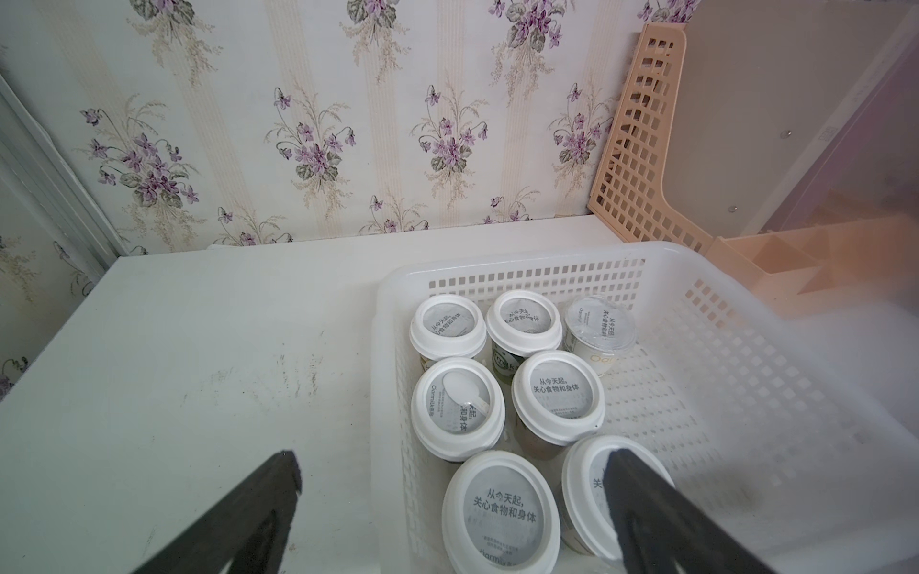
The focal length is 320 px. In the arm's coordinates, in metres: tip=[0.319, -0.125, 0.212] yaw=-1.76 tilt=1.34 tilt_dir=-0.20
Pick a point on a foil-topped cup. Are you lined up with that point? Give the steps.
Foil-topped cup: pixel (602, 328)
Spot straight below the gripper: below the image
Offset right in the image ≈ 0.155 m
Offset up in the image ≈ 0.180 m
Image right, in the arm's axes = (cos(yaw), sin(yaw)) = (cos(-1.76), sin(-1.76)) = (-0.188, -0.982)
Image up, in the arm's axes = (-sin(yaw), cos(yaw)) = (0.982, -0.188)
Move = offset right × image right + offset up × image up = 0.155 × (-0.188, -0.982) + 0.180 × (0.982, -0.188) = (0.148, -0.186) m
New position = tip + move = (0.319, -0.125) + (0.148, -0.186) = (0.467, -0.311) m
Distance to move = √(0.148² + (-0.186)²) = 0.238 m
Lined up (within 0.02 m)? 0.238 ≥ 0.02, so no
